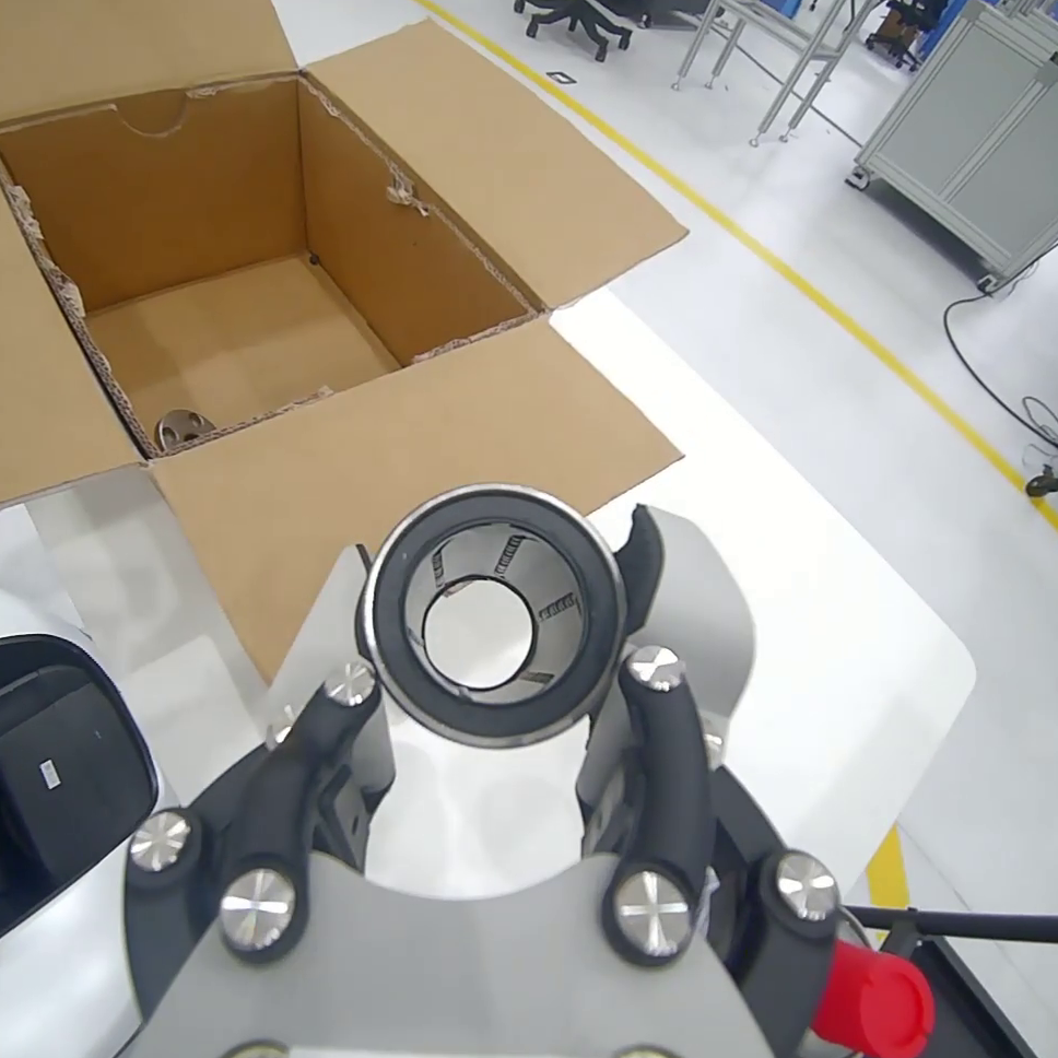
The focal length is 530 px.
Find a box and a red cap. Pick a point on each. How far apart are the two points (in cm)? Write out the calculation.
Box: pixel (231, 194), depth ≈ 43.6 cm
Red cap: pixel (872, 1001), depth ≈ 15.7 cm
Gap in the image plane ≈ 56.7 cm
Depth gap = 43.6 − 15.7 = 27.9 cm
Total distance = √(gap in the image plane² + depth gap²) = √(56.7² + 27.9²) = 63.2 cm
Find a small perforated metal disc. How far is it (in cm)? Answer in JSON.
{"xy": [178, 424], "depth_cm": 37.9}
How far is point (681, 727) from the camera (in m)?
0.07
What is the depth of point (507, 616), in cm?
40.2
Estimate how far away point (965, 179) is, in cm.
218.7
